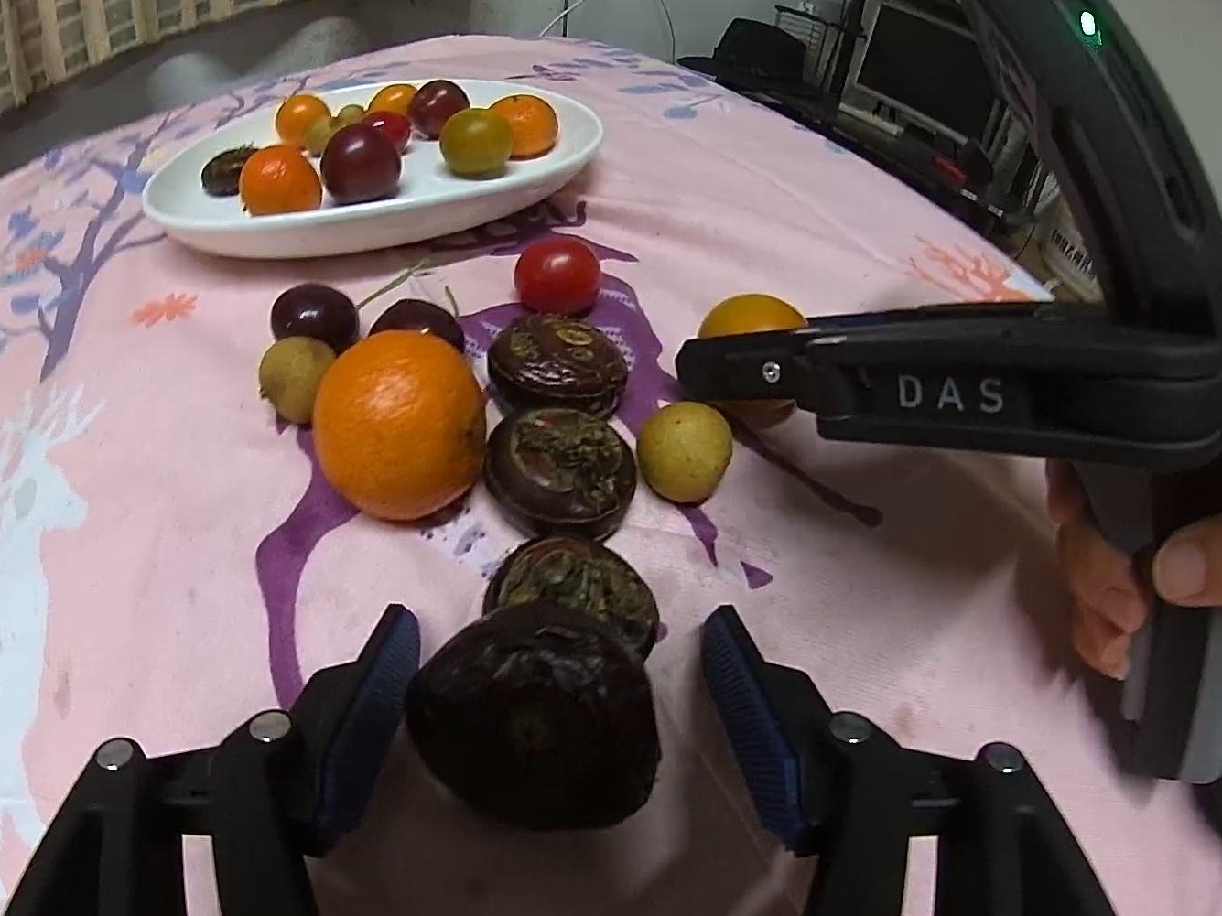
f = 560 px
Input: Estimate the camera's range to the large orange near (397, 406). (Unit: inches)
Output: 4.6 inches.
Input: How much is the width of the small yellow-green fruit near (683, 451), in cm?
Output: 2.4 centimetres.
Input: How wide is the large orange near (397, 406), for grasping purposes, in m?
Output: 0.040 metres.
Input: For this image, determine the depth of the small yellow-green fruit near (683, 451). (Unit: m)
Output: 0.138 metres.
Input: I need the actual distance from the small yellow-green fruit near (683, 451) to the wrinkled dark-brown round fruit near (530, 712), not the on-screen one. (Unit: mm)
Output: 78 millimetres.
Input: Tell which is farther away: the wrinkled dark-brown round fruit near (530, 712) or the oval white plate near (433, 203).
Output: The oval white plate.
